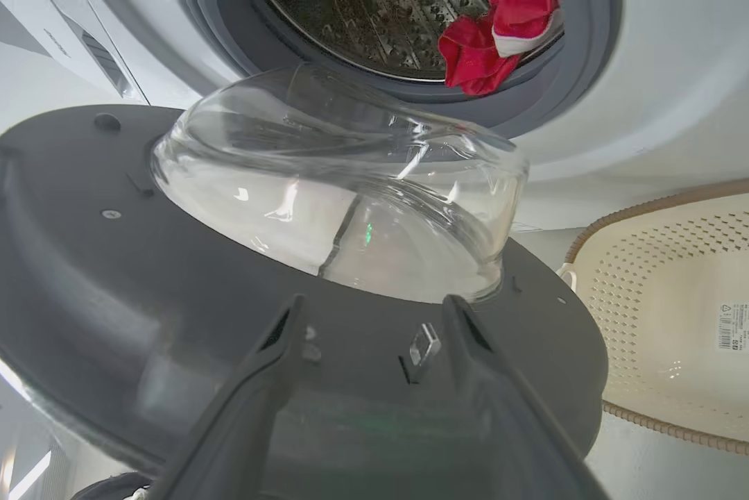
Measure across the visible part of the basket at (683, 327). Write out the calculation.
True size ≈ 24.1 cm
Edge pixels: (683, 192), (683, 439)
Size in the image = 439 − 192 = 247 px
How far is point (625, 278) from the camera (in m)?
0.411
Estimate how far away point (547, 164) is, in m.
0.377
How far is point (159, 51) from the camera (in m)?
0.299
